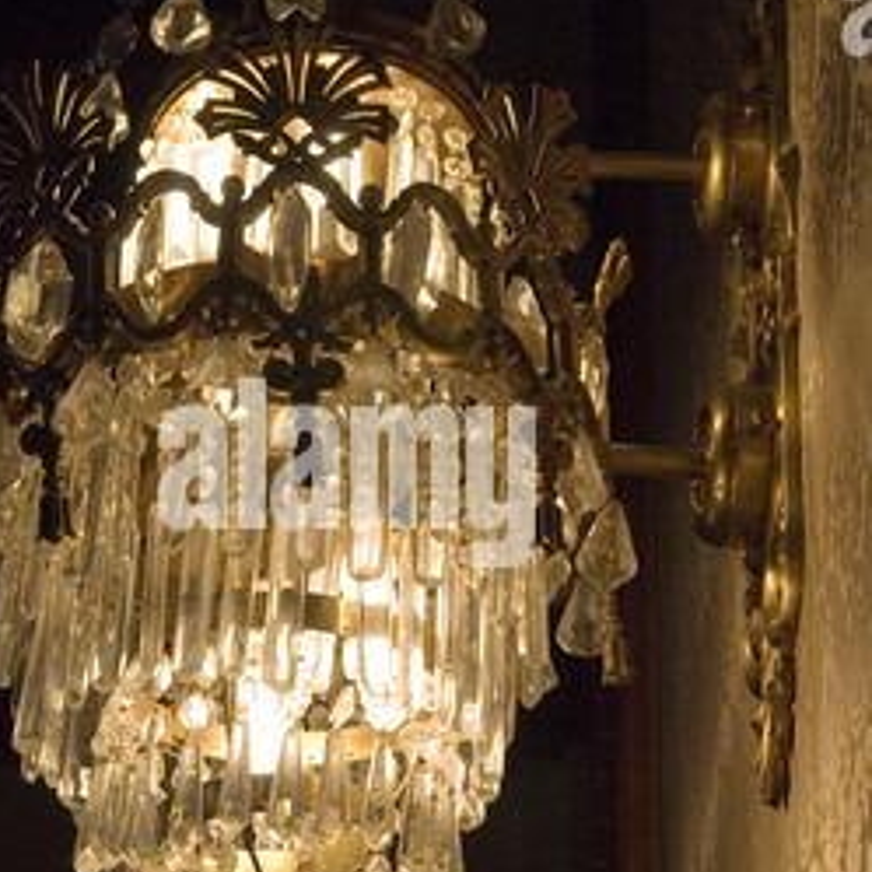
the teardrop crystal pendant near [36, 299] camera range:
1.28 m
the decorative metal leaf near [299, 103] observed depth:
1.27 m
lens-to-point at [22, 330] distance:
1.28 m
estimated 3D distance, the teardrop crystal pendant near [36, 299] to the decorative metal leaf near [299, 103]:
0.12 m
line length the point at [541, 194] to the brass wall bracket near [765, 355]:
0.11 m
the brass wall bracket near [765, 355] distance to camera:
1.31 m
